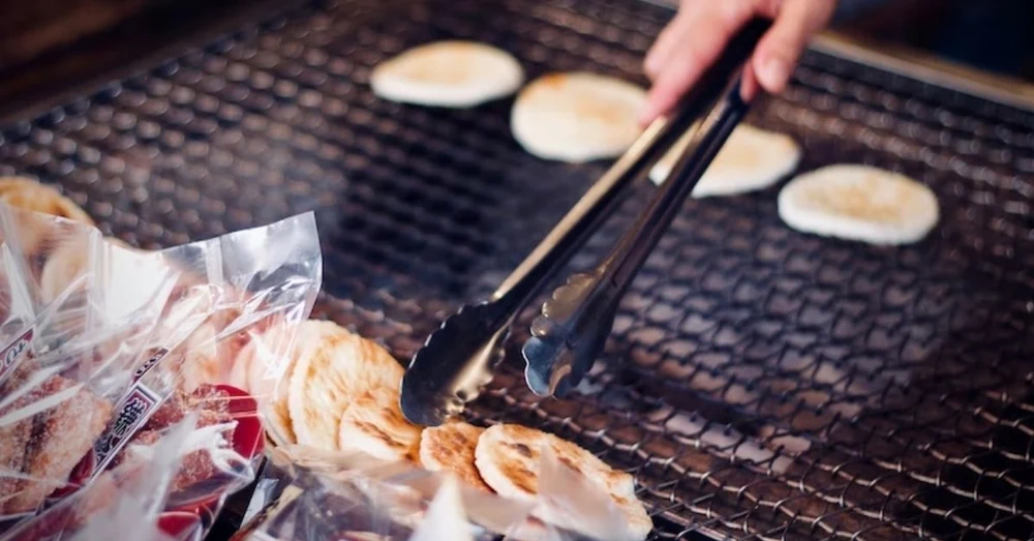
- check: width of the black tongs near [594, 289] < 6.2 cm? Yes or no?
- Yes
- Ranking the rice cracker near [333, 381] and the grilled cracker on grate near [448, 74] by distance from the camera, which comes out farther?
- The grilled cracker on grate
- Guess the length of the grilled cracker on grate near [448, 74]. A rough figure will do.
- 10 cm
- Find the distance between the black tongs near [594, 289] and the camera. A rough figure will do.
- 60 cm
